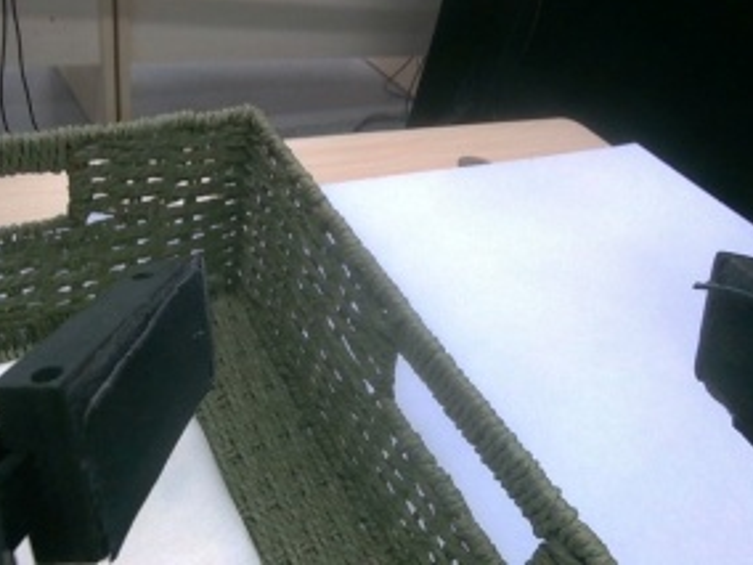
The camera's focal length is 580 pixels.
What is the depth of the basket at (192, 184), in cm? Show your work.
Actual size ≈ 16.9 cm
Opposite edges: (222, 112), (222, 476)
Size in the image = 476 − 112 = 364 px
Depth = focal length × actual size ÷ size in the image = 580 × 16.9 ÷ 364 = 26.9 cm
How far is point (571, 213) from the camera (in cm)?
53.9
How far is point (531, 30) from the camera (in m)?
1.543
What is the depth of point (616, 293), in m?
0.462
